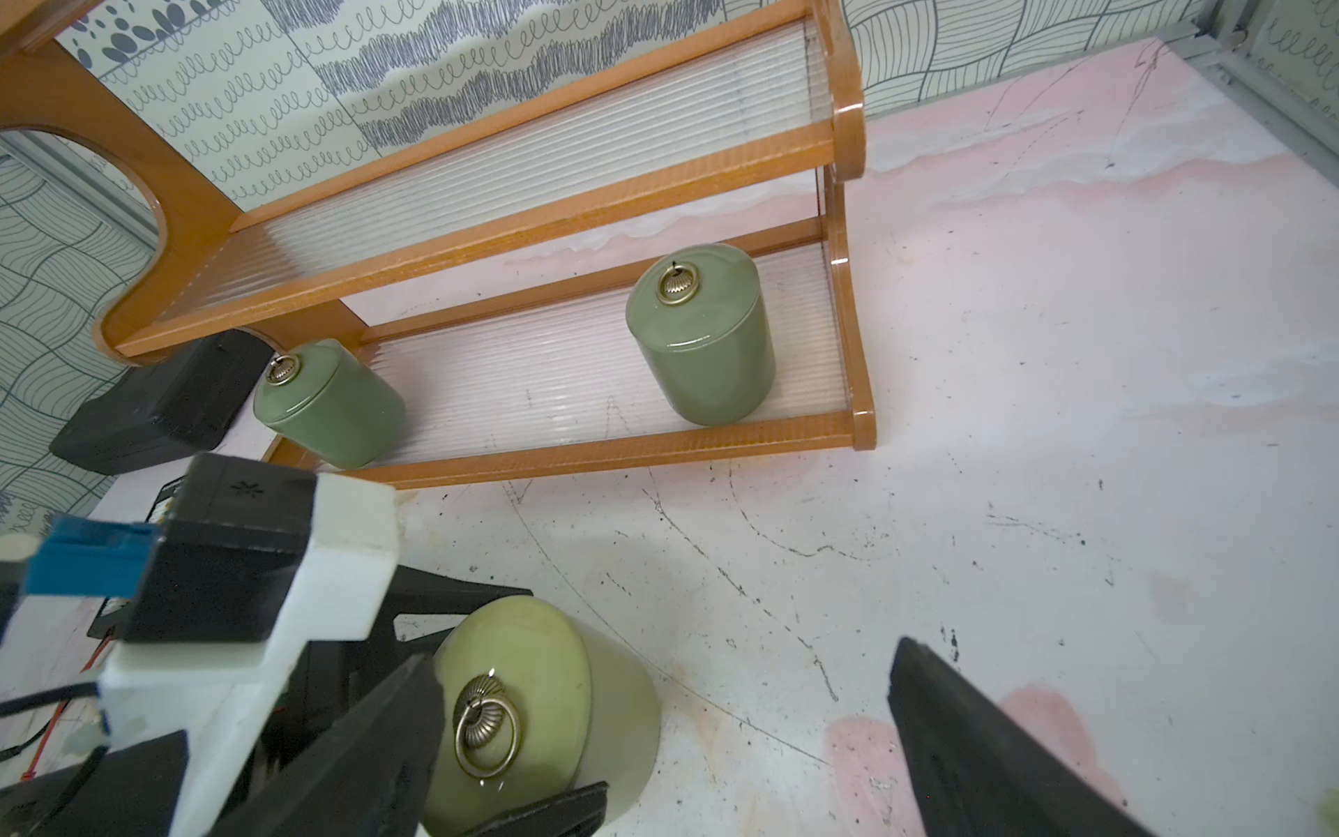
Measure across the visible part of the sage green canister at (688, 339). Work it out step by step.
Physical size ≈ 6.9 cm
Edge pixels: (641, 348), (767, 324)
Size in the image = sqrt((767 - 641)^2 + (348 - 324)^2) = 128 px
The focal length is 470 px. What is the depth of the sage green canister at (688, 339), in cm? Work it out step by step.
Distance from the camera = focal length * physical size / size in the image = 470 * 6.9 / 128 = 25.3 cm
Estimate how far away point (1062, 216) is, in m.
0.32
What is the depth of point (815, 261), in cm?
36.5
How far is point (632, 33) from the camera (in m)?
0.44
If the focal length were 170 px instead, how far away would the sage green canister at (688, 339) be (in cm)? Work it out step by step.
Distance from the camera = focal length * physical size / size in the image = 170 * 6.9 / 128 = 9.2 cm
